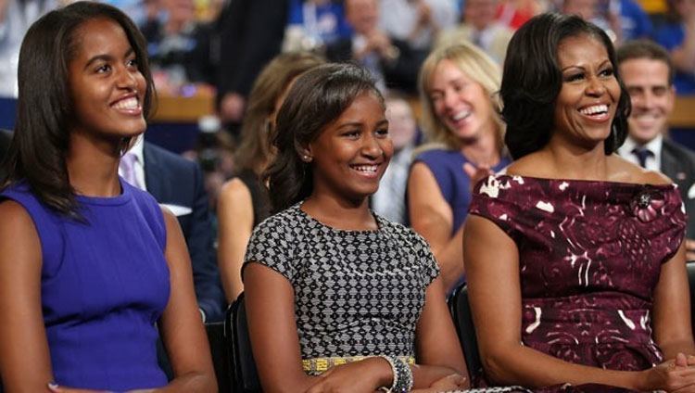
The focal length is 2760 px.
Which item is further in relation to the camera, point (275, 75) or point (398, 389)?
point (275, 75)

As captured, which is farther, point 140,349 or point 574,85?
point 574,85

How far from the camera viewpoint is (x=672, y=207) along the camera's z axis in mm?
7527

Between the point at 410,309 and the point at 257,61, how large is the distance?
1057 centimetres

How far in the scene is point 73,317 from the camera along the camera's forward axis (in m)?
6.06

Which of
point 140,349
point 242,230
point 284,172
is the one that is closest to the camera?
point 140,349

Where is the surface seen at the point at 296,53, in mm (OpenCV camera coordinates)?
(-178, -494, 9531)

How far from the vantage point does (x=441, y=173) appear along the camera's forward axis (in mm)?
9586

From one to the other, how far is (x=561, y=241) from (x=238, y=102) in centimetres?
995

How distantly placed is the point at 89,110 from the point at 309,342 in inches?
35.9

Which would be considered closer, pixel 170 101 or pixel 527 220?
pixel 527 220

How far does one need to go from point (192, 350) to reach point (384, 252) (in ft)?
2.32

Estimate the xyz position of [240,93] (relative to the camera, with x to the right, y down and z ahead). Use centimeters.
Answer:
(-67, -65, 1727)

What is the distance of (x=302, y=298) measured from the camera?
22.1ft

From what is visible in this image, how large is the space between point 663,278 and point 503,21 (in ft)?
35.2

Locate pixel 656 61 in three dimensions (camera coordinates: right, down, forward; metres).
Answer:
(1.20, -0.52, 10.75)

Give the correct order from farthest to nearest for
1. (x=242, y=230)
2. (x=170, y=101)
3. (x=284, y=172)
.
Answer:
(x=170, y=101) → (x=242, y=230) → (x=284, y=172)

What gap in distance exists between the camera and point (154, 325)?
6.54 meters

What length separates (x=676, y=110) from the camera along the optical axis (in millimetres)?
16547

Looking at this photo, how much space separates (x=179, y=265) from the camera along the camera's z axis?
661cm

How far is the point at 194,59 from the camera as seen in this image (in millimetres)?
18266

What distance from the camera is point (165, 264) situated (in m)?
6.49

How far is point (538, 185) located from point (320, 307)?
0.90 metres
